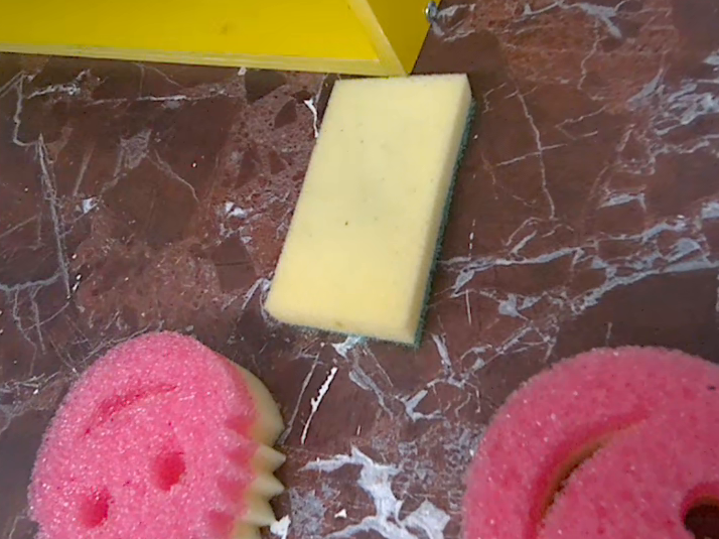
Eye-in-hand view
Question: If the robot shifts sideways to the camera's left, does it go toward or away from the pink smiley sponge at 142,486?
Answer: toward

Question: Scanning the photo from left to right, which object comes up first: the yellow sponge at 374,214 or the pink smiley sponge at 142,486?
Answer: the pink smiley sponge

